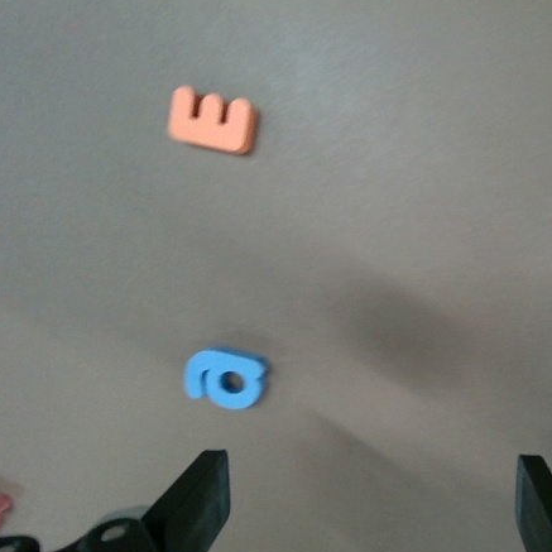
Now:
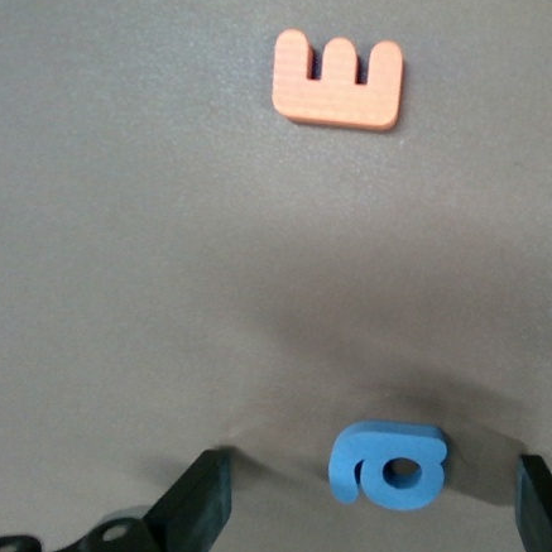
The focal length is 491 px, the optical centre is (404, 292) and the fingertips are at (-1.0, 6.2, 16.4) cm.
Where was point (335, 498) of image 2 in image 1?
[185, 394]
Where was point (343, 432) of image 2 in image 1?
[199, 352]
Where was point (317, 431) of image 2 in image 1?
[182, 344]
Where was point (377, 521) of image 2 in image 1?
[211, 413]
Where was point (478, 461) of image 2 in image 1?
[290, 384]
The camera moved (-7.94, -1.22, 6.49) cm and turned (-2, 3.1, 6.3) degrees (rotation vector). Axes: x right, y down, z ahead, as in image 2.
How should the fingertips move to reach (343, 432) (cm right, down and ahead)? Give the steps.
Same point in image 1: (199, 352)
Lens distortion: small
Corrected for the turn = (199, 352) rotated by (2, -3.1, -6.3) degrees = (175, 360)
Shift in x = 175 - 343 = -168 px
Pixels from centre = 175 - 404 = -229 px
Depth = (focal length * move right - pixels from centre * move ahead) / shift = (491 * (-7.94) - (-229) * 6.49) / (-168) = (-3898.54 - (-1486.21)) / (-168) = -2412.33 / (-168) = 14.4 cm
Right of the camera = (x - centre x) * depth / focal length = (343 - 404) * 14.4 / 491 = -1.8 cm
Down from the camera = (y - centre y) * depth / focal length = (432 - 292) * 14.4 / 491 = 4.1 cm
Offset = (right, down, depth) - fingertips = (-1.8, 4.1, 14.4) - (-1.0, 6.2, 16.4) = (-0.8, -2.1, -2.0) cm
Between the fingers? no
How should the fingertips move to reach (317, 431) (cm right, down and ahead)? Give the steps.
Same point in image 1: (182, 344)
Lens distortion: small
Corrected for the turn = (182, 344) rotated by (2, -3.1, -6.3) degrees = (157, 354)
Shift in x = 157 - 317 = -160 px
Pixels from centre = 157 - 404 = -247 px
Depth = (focal length * move right - pixels from centre * move ahead) / shift = (491 * (-7.94) - (-247) * 6.49) / (-160) = (-3898.54 - (-1603.03)) / (-160) = -2295.51 / (-160) = 14.3 cm
Right of the camera = (x - centre x) * depth / focal length = (317 - 404) * 14.3 / 491 = -2.5 cm
Down from the camera = (y - centre y) * depth / focal length = (431 - 292) * 14.3 / 491 = 4.0 cm
Offset = (right, down, depth) - fingertips = (-2.5, 4.0, 14.3) - (-1.0, 6.2, 16.4) = (-1.5, -2.2, -2.1) cm
Between the fingers? no
